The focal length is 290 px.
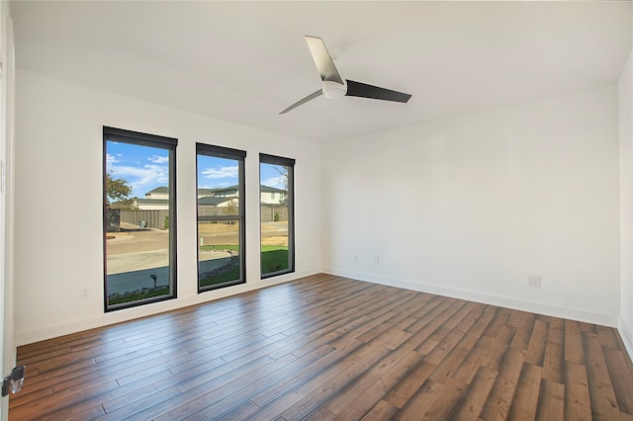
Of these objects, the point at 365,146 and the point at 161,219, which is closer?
the point at 161,219

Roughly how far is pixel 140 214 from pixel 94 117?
4.01 feet

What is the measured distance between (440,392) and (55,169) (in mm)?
4084

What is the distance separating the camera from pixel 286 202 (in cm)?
560

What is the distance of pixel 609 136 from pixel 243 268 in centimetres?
499

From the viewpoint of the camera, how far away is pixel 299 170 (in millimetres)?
5660

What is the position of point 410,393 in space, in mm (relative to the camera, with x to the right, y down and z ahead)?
(670, 1302, 2070)

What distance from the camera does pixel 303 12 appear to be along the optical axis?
6.87 ft

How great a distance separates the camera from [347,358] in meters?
2.55

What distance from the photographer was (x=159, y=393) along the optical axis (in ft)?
6.80

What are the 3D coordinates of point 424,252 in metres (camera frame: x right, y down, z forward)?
(1.72, 0.67, 4.63)

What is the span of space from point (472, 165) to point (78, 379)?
4902 mm

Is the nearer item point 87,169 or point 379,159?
point 87,169

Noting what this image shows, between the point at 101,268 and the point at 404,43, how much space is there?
12.7ft

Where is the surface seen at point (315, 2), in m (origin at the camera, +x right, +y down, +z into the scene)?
(-0.01, -1.43, 2.00)

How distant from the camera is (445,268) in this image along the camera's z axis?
4.41 metres

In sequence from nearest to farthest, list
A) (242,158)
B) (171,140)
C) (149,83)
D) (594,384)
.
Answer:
(594,384) < (149,83) < (171,140) < (242,158)

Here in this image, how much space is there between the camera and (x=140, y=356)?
102 inches

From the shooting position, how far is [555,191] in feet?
11.7

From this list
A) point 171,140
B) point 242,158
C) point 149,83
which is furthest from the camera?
point 242,158

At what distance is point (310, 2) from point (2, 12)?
5.41 feet

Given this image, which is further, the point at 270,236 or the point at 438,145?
the point at 270,236

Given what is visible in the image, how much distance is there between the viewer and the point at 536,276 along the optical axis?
3.66 m
